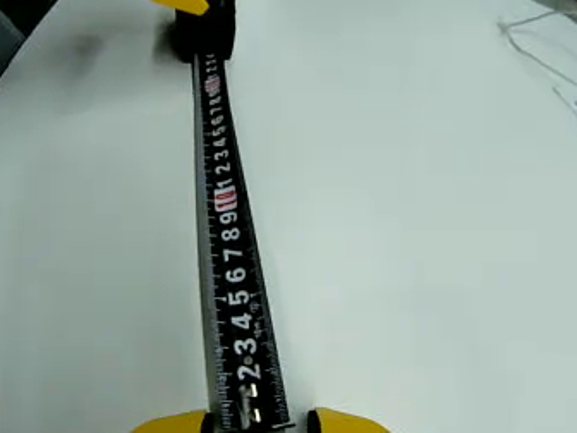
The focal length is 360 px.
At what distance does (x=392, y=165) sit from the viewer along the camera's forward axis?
0.667 ft

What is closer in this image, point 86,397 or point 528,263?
point 86,397

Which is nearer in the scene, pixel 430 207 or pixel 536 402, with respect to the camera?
pixel 536 402

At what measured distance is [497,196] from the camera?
0.20 meters

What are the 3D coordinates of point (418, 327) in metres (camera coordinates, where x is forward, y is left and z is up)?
(0.149, -0.058, -0.048)

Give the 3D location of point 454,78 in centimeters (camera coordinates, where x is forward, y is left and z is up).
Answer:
(27.8, -14.6, 12.0)

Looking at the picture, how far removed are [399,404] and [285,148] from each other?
14.2 centimetres

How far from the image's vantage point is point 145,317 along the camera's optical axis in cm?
13.7

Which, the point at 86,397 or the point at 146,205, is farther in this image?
the point at 146,205

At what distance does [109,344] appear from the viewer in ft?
0.42

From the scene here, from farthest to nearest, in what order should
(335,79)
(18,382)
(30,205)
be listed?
1. (335,79)
2. (30,205)
3. (18,382)

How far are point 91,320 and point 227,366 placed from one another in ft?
0.21

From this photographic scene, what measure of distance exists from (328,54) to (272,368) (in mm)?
239

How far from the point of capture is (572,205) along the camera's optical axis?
0.693ft

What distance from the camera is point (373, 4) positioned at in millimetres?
355

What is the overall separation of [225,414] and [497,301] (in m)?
0.14

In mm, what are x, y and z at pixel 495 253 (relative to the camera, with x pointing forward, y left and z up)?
(177, -114, -19)

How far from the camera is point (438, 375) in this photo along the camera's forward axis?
136 mm

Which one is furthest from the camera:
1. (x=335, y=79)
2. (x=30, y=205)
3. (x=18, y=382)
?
(x=335, y=79)

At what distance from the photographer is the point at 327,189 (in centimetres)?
18.7

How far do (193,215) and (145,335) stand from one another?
62mm

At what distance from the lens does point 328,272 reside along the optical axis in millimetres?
159

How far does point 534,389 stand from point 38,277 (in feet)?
0.81
